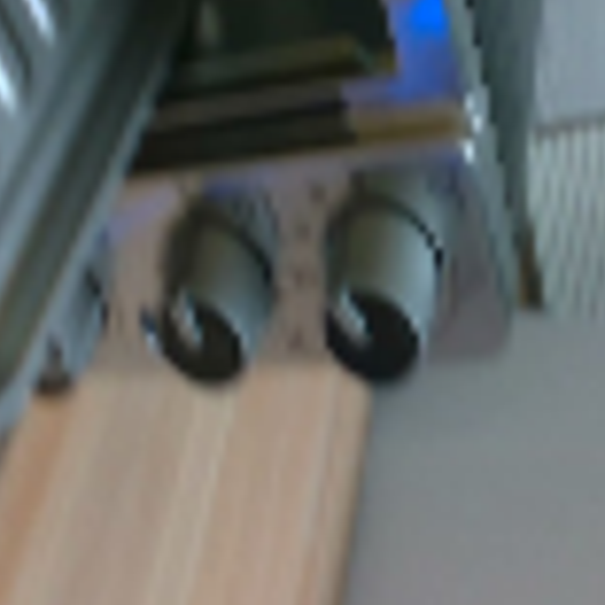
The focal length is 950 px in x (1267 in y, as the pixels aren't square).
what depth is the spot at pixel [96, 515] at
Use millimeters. 455
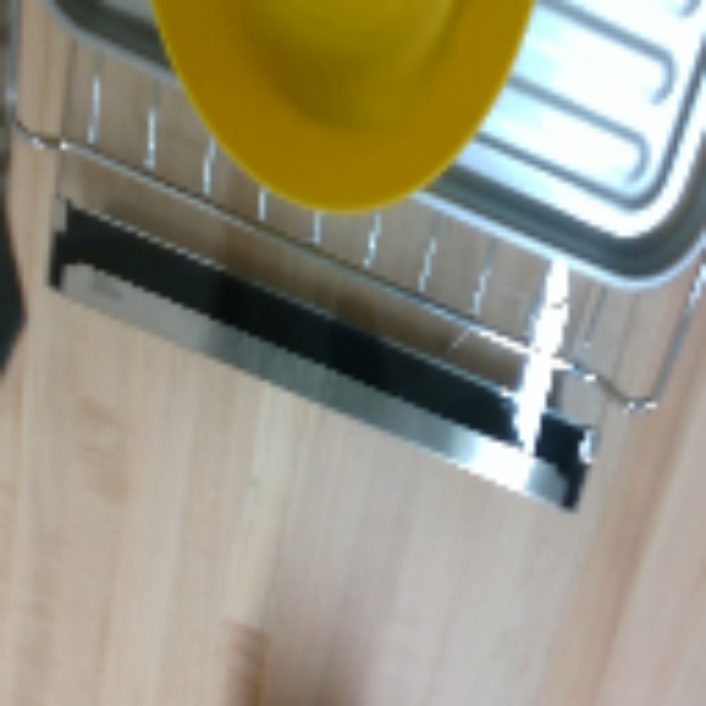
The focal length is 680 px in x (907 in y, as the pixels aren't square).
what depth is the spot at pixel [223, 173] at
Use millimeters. 287
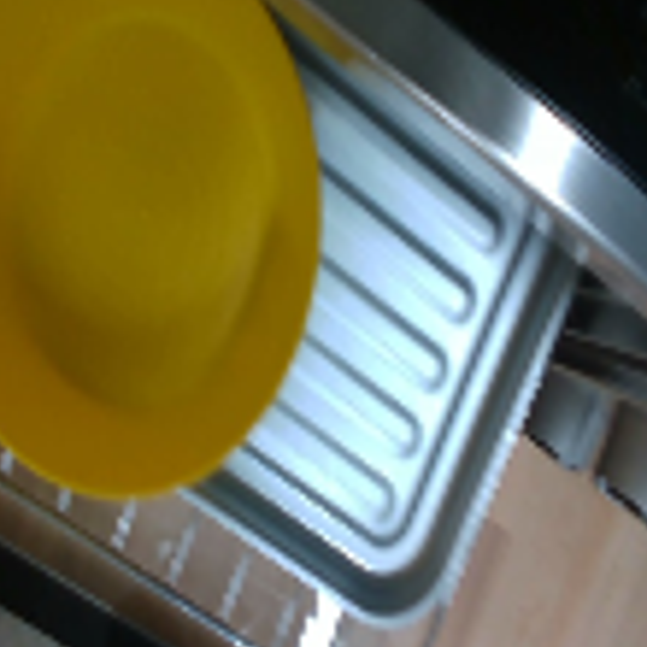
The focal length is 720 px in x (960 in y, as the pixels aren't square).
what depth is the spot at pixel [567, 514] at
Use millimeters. 399
